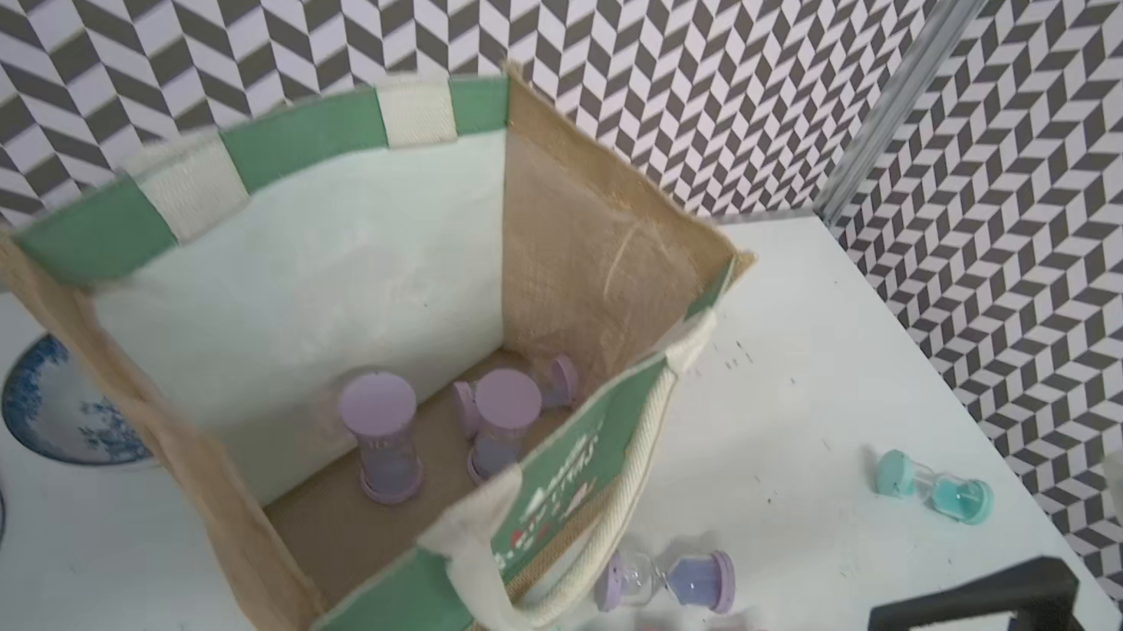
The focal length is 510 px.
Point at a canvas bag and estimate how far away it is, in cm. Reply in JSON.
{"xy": [407, 228], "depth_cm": 32.8}
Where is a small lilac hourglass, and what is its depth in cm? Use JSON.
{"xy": [377, 401], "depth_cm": 32.4}
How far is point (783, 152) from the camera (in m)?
0.689
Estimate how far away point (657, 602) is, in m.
0.408
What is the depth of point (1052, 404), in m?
0.613
